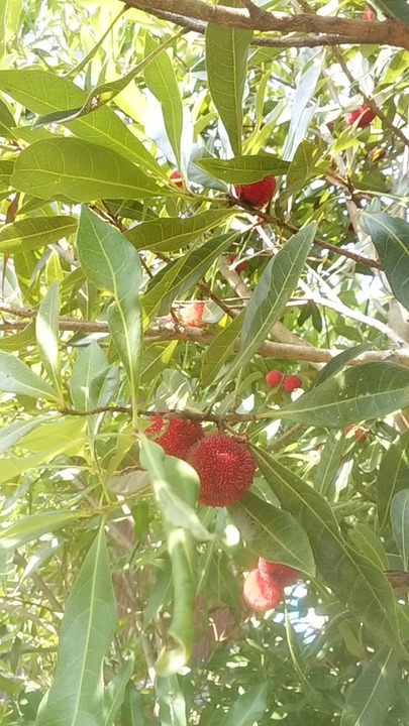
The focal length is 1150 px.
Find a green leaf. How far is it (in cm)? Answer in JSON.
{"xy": [121, 283], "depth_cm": 42.9}
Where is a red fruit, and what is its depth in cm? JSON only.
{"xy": [222, 468], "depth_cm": 45.7}
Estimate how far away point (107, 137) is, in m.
0.493
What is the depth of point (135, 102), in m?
0.564
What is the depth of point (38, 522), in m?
0.440
